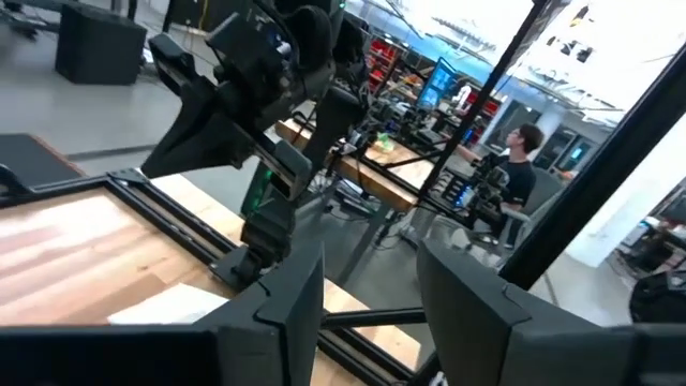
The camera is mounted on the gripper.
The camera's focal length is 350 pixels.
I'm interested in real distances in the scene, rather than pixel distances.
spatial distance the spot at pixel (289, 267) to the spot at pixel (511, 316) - 48 millimetres.
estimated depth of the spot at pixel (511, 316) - 61 millimetres.
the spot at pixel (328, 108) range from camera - 565 millimetres.
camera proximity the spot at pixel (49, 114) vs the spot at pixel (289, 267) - The spot at pixel (289, 267).
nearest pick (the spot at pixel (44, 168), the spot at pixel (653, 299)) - The spot at pixel (653, 299).
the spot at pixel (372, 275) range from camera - 2438 millimetres.
